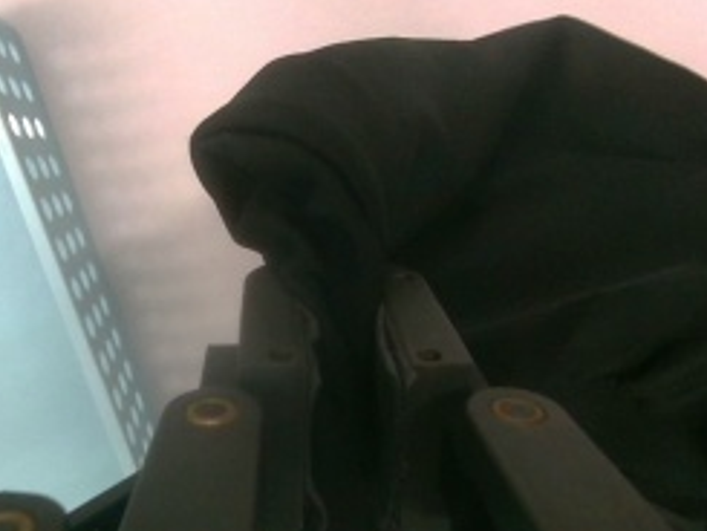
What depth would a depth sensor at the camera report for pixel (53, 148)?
about 0.241 m
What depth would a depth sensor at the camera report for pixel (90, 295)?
about 0.227 m
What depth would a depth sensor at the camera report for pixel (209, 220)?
about 0.274 m
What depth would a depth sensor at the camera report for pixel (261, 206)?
about 0.096 m
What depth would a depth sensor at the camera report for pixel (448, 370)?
about 0.081 m
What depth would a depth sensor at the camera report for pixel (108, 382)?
about 0.201 m
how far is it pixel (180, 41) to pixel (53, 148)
about 0.069 m
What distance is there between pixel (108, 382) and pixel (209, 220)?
about 0.096 m
